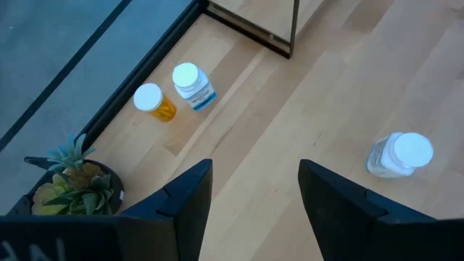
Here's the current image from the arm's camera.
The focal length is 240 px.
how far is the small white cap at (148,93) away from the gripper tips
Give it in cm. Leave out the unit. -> 29.2
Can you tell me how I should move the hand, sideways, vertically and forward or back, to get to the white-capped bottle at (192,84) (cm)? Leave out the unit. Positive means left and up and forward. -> 7.0, 0.7, 23.8
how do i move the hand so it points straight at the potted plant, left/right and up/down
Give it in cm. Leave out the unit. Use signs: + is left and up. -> 20.6, -11.8
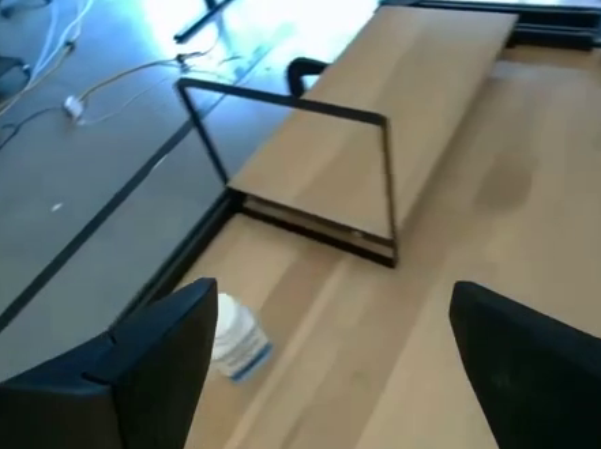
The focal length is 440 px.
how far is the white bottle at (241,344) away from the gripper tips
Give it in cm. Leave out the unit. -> 26.6
